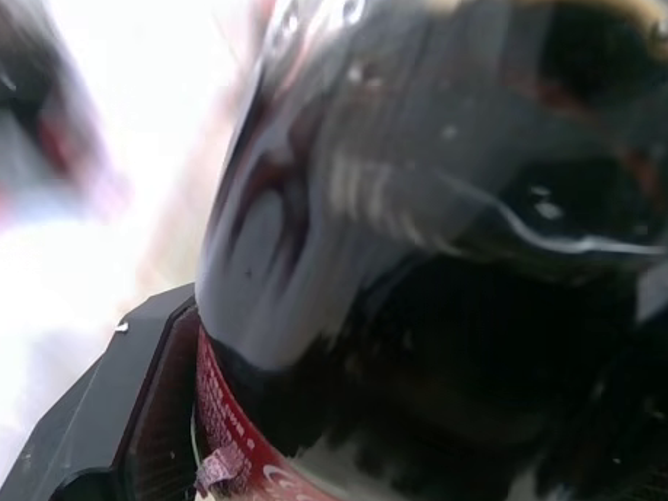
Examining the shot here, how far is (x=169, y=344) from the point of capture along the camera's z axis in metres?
0.071

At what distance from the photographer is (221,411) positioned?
0.212ft

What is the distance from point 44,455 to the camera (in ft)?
0.196

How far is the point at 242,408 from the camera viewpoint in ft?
0.202

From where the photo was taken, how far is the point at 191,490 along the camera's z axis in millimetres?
77

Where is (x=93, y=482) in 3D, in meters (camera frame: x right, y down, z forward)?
(-0.025, 0.024, 0.058)

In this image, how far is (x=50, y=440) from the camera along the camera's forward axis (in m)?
0.061

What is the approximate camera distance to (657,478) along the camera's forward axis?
0.216 ft

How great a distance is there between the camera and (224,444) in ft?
0.215

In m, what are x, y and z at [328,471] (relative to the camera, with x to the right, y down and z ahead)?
(-0.001, 0.022, 0.058)

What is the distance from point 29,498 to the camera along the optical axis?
57mm

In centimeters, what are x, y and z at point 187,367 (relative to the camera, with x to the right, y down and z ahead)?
(-1.9, 1.5, 7.5)
